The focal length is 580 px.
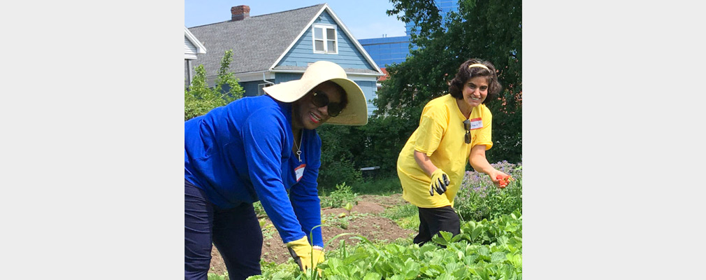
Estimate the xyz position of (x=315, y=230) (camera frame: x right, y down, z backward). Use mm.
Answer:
(-165, 398, -2564)

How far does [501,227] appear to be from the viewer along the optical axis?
290 cm

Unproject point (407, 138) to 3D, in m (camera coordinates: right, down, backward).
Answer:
(1.10, -0.02, -11.79)

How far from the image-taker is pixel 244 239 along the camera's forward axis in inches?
112

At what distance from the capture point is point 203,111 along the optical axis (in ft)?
27.4

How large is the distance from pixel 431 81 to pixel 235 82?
3.85 m

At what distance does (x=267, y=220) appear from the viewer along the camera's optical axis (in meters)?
6.44

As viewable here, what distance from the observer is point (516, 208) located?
5367 millimetres

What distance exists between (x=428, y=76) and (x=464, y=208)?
6197mm

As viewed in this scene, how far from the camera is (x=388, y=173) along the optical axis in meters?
12.0

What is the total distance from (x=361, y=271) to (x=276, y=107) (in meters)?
0.74

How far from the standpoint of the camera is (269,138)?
86.0 inches

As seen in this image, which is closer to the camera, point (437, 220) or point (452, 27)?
point (437, 220)

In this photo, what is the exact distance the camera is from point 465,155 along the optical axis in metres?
3.67

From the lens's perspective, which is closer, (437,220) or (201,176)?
(201,176)

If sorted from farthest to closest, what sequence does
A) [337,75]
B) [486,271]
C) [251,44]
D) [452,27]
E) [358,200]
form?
[251,44]
[452,27]
[358,200]
[337,75]
[486,271]

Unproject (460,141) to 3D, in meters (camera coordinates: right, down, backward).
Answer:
(0.65, 0.01, -3.55)

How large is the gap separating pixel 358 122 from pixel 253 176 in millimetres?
701

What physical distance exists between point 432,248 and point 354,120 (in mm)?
723

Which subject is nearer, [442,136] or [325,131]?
[442,136]

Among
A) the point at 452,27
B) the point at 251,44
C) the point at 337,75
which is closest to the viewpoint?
the point at 337,75

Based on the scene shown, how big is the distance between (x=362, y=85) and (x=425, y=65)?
4.84m

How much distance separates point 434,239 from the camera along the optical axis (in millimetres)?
2648
